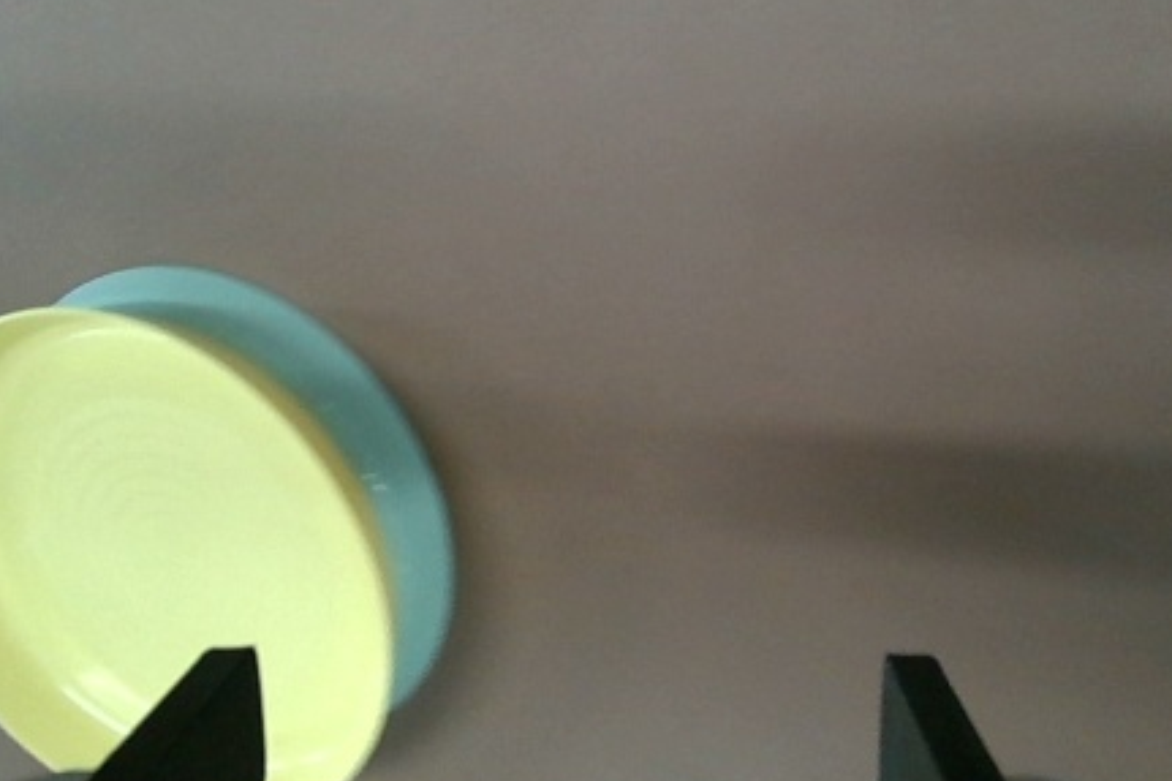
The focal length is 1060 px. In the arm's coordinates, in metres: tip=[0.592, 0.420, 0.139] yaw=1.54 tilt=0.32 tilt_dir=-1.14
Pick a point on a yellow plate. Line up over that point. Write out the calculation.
Yellow plate: pixel (118, 504)
Spot straight below the gripper: (752, 390)
Offset right in the image ≈ -0.206 m
Offset up in the image ≈ -0.052 m
Image right, in the arm's axes = (cos(yaw), sin(yaw)) = (cos(1.54), sin(1.54)) = (0.031, 1.000)
Image up, in the arm's axes = (-sin(yaw), cos(yaw)) = (-1.000, 0.031)
Move = offset right × image right + offset up × image up = -0.206 × (0.031, 1.000) + (-0.052) × (-1.000, 0.031) = (0.046, -0.208) m
New position = tip + move = (0.592, 0.420) + (0.046, -0.208) = (0.638, 0.212) m
Length of the move = √(0.046² + (-0.208)²) = 0.213 m
Already lined up (within 0.02 m)? 0.213 ≥ 0.02, so no
